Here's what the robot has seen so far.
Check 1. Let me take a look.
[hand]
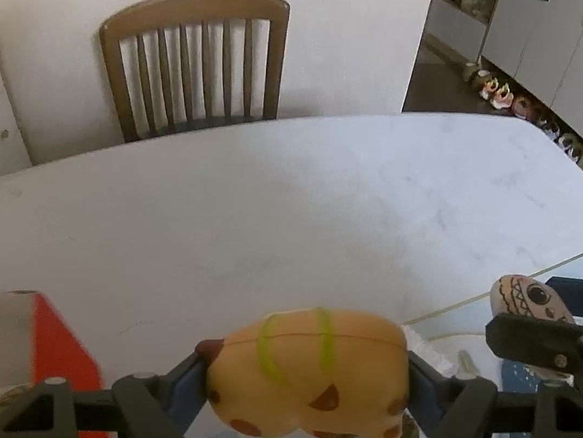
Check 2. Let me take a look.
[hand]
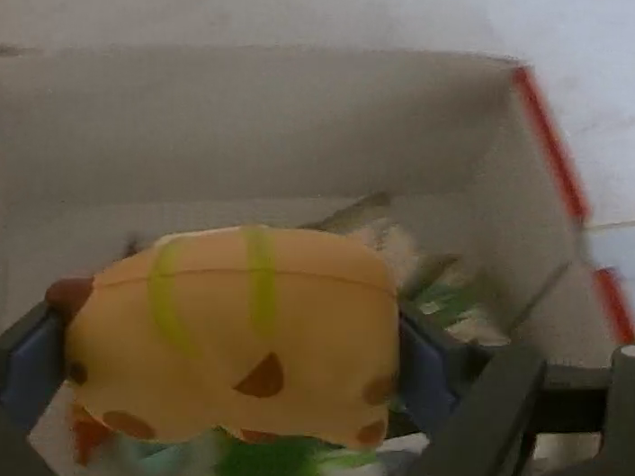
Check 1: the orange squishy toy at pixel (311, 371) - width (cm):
4
